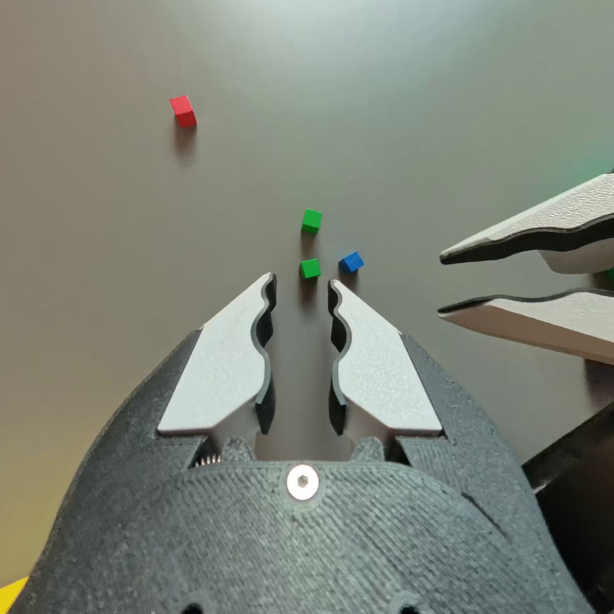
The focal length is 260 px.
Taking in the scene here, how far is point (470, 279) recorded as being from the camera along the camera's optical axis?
7.21 inches

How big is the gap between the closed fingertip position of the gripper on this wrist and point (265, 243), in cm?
3.7

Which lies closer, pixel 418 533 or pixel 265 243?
pixel 418 533

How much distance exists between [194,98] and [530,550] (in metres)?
0.230

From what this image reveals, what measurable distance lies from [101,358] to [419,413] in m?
0.159

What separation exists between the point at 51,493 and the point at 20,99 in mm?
211

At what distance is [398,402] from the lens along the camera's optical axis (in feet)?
0.230

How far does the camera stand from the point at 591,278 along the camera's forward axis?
20.2 cm

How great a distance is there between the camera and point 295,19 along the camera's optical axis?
0.564 ft

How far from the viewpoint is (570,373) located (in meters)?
0.192

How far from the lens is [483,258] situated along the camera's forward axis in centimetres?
12.7

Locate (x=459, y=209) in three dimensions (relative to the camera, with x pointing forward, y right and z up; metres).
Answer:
(0.185, 0.109, 0.070)

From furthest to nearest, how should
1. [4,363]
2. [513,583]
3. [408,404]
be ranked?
[4,363]
[408,404]
[513,583]

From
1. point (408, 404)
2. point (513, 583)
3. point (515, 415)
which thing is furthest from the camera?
point (515, 415)

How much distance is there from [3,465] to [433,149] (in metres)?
0.315

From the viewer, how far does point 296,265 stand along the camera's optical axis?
0.533ft

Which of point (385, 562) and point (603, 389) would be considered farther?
point (603, 389)

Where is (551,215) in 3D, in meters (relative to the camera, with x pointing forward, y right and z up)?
(0.106, 0.101, 0.038)

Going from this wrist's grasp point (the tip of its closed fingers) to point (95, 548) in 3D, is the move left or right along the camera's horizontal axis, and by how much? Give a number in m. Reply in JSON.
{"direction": "left", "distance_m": 0.035}

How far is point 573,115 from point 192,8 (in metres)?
0.292

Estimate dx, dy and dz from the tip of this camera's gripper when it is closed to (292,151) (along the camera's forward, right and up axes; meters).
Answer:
(0.014, -0.009, 0.086)

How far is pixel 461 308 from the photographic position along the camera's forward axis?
0.119 meters

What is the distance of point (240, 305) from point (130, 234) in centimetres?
9.3

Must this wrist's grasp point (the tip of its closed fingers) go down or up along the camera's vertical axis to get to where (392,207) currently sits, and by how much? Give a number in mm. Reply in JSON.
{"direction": "up", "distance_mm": 54}

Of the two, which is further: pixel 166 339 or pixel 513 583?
pixel 166 339

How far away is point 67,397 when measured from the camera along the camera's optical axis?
0.136 meters

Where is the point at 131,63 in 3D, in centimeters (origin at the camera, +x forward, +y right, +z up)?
(15.2, -10.4, 14.4)
